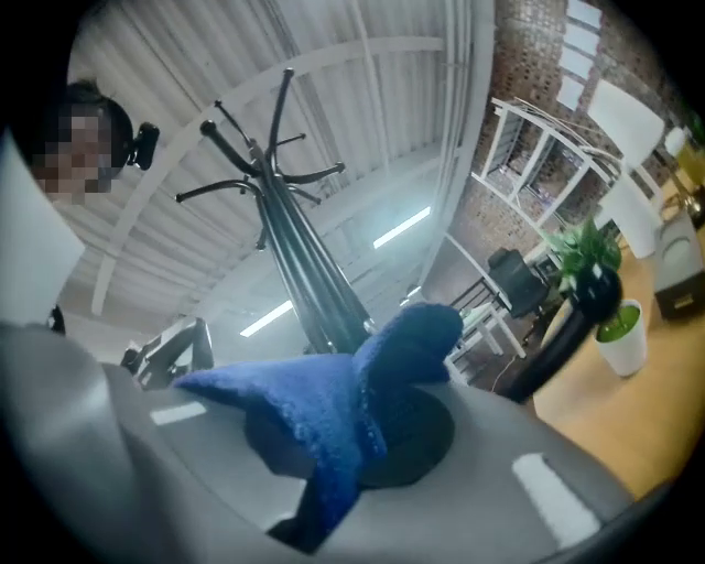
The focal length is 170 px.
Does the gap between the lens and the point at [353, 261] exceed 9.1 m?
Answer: No
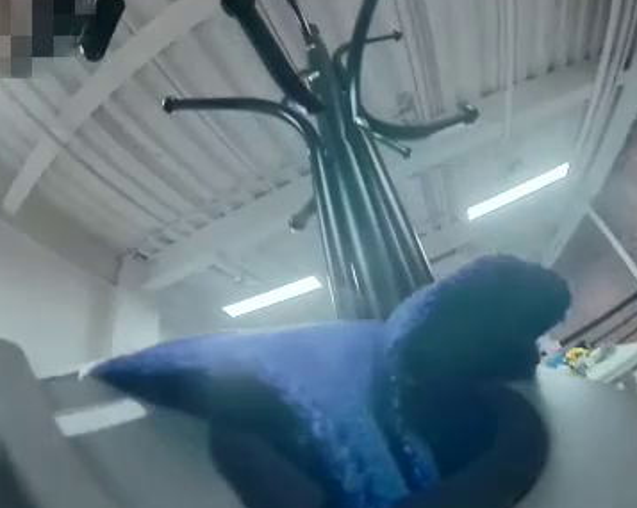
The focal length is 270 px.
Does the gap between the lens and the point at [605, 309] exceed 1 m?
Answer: Yes
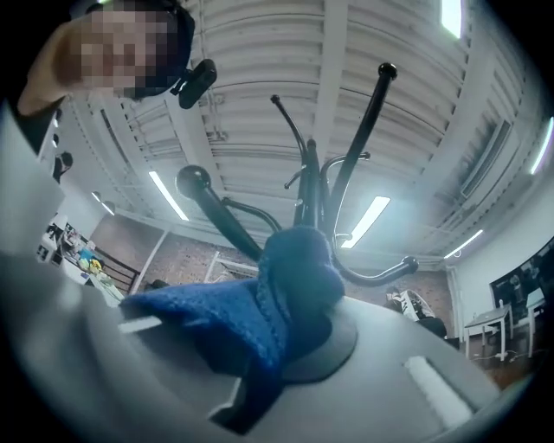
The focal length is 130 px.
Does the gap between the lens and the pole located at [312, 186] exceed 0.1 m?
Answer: Yes
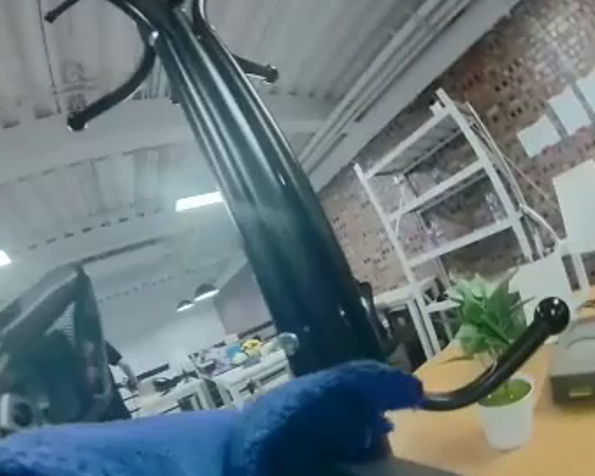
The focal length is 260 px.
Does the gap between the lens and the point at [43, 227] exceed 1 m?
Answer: Yes
